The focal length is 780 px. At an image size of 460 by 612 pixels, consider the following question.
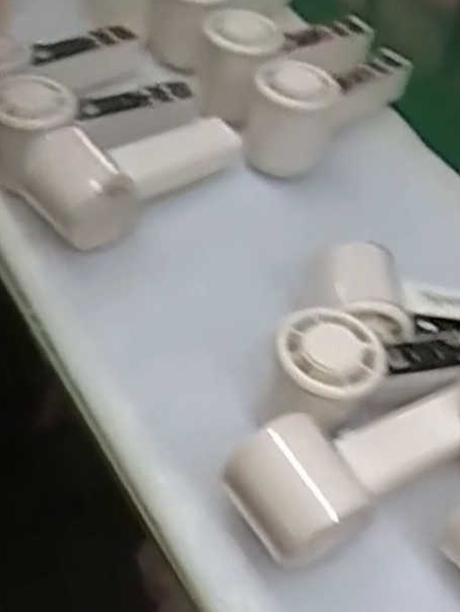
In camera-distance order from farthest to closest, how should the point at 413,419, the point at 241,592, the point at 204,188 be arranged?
1. the point at 204,188
2. the point at 413,419
3. the point at 241,592

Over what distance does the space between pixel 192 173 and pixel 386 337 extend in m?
0.202

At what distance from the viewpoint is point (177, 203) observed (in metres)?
0.558

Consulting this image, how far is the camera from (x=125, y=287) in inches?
21.41

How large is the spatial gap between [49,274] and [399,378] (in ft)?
0.772

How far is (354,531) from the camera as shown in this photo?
14.92 inches

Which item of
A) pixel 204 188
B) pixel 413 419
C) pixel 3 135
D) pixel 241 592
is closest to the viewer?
pixel 241 592

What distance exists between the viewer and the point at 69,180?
1.595 ft

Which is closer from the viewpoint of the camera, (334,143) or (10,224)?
(10,224)

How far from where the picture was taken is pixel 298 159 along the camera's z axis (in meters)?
0.586

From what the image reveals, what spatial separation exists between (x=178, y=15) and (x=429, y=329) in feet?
1.216

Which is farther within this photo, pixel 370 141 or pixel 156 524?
pixel 370 141

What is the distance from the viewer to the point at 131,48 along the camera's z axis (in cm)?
63.5

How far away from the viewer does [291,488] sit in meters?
0.347

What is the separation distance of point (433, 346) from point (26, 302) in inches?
9.82

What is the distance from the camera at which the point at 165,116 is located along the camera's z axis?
57.4 cm

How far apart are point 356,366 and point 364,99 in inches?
11.25

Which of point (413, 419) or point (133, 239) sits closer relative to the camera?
point (413, 419)

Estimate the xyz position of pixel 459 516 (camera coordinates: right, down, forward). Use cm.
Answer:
(10.8, 9.8, 35.7)

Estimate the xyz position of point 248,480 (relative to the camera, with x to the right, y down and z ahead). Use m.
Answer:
(0.009, 0.082, 0.358)

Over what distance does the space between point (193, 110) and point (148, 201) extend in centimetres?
9.0

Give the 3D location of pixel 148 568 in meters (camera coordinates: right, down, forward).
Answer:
(-0.085, 0.274, 0.781)

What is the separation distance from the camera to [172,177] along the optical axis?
55.6 cm
